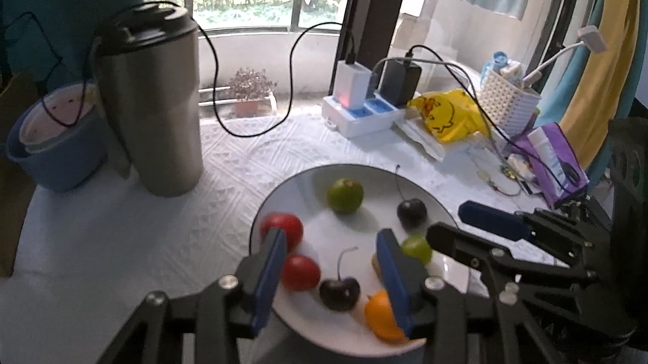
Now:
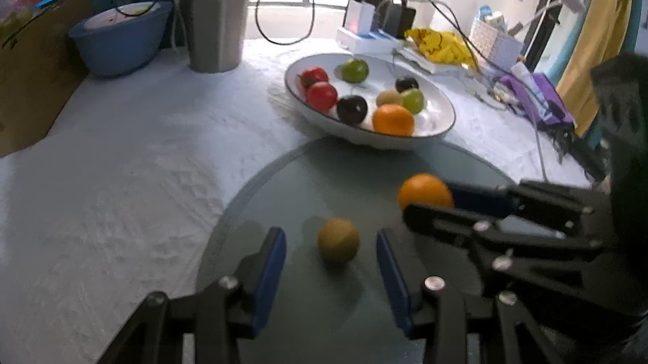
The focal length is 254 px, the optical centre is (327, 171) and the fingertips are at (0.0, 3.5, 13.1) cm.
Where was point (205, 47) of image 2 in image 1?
[152, 172]
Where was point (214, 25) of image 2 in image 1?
[155, 150]
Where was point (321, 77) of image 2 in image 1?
[297, 233]
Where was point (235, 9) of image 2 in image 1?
[178, 123]
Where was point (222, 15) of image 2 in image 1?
[162, 137]
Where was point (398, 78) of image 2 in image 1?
[401, 202]
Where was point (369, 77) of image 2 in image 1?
[363, 201]
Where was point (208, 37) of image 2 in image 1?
[152, 162]
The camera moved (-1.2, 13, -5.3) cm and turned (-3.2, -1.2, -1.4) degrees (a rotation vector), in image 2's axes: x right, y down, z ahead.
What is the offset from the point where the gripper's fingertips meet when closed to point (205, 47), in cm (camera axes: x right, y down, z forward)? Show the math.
In image 1: (152, 172)
Lens distortion: too large to triangulate
Estimated depth ≈ 24.5 cm
Right of the camera ≈ -14.2 cm
Down from the camera ≈ -14.5 cm
From the fingertips = (right, down, depth) - fingertips = (-14.2, -14.5, 24.5) - (0.0, 3.5, 13.1) = (-14.2, -18.0, 11.4) cm
Between the fingers? no
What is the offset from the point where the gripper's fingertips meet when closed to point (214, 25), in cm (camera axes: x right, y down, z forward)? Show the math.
In image 1: (155, 150)
Lens distortion: too large to triangulate
Estimated depth ≈ 22.8 cm
Right of the camera ≈ -12.7 cm
Down from the camera ≈ -16.4 cm
From the fingertips = (right, down, depth) - fingertips = (-12.7, -16.4, 22.8) - (0.0, 3.5, 13.1) = (-12.7, -19.9, 9.7) cm
Between the fingers? no
